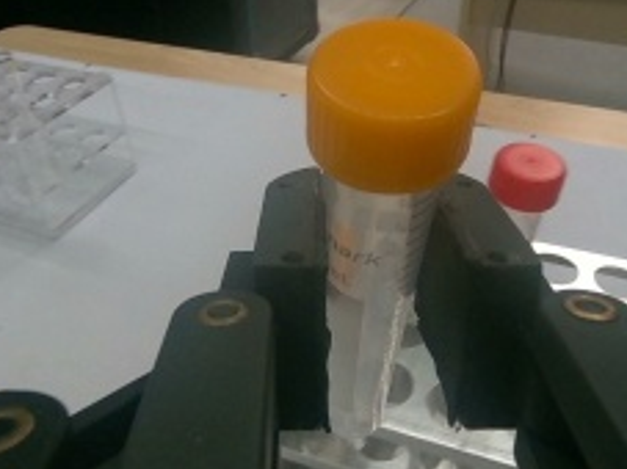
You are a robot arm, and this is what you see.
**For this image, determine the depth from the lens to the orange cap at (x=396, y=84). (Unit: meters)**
about 0.062 meters

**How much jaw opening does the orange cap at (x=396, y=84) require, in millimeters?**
about 18 millimeters

